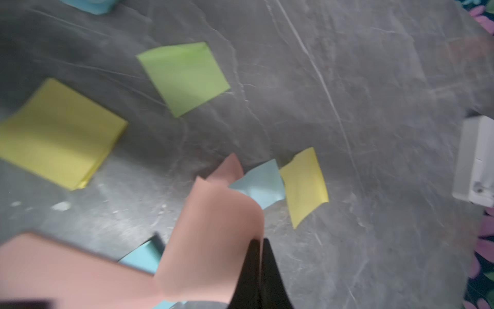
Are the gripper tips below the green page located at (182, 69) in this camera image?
Yes
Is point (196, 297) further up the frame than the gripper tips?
No
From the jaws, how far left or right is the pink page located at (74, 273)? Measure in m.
Left 0.183 m
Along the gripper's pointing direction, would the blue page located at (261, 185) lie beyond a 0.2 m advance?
No
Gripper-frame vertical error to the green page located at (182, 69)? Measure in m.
Up 0.077 m
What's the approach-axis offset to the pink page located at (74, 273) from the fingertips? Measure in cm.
4.1 cm
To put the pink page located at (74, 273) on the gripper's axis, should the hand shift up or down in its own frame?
Down
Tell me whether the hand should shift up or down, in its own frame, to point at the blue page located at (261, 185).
Down
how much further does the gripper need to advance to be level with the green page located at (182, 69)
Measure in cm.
16.1 cm
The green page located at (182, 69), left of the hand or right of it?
Left
